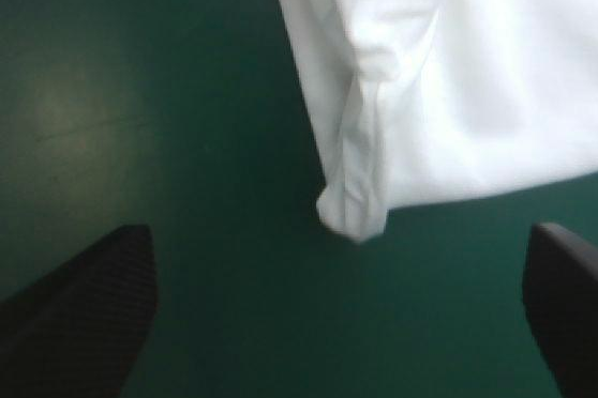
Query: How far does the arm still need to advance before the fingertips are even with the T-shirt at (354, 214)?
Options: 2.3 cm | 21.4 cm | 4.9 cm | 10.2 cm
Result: 4.9 cm
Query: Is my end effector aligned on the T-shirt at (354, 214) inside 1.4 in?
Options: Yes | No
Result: Yes
